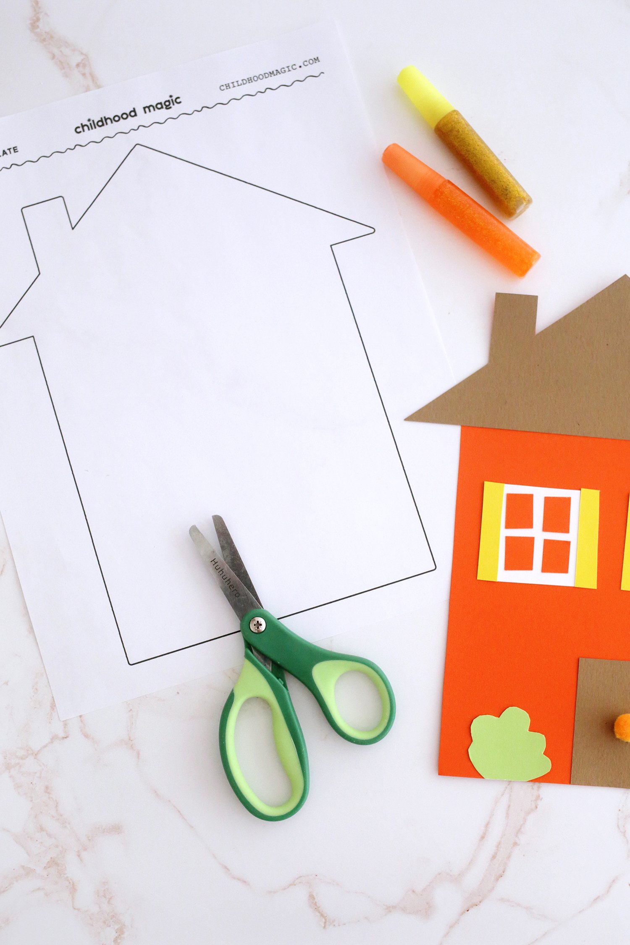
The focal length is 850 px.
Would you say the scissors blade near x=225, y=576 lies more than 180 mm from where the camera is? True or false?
true
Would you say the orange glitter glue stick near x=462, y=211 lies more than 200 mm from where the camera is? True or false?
true
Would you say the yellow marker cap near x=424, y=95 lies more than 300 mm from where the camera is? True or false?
true
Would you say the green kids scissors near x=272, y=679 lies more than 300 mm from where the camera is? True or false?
true
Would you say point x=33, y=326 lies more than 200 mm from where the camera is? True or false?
true
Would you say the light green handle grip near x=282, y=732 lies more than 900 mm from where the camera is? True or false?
false
